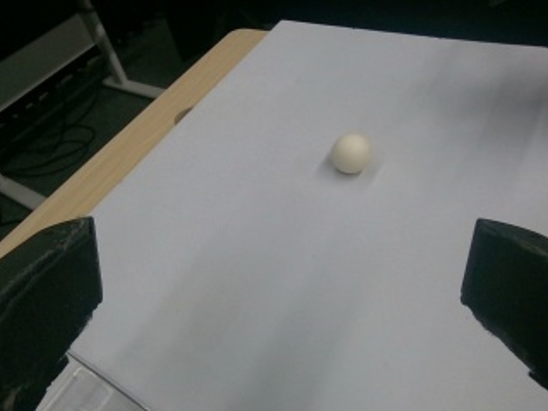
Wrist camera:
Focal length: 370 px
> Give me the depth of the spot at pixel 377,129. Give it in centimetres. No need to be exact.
44 cm or so.
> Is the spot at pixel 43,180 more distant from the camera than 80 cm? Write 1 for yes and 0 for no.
1
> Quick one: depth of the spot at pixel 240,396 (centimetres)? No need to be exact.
Its depth is about 27 cm.
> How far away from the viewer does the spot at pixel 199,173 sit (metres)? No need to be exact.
I'd estimate 0.43 m.
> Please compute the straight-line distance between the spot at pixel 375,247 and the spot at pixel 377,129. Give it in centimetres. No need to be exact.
~16 cm
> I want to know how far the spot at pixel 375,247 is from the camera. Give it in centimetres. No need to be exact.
Roughly 34 cm.
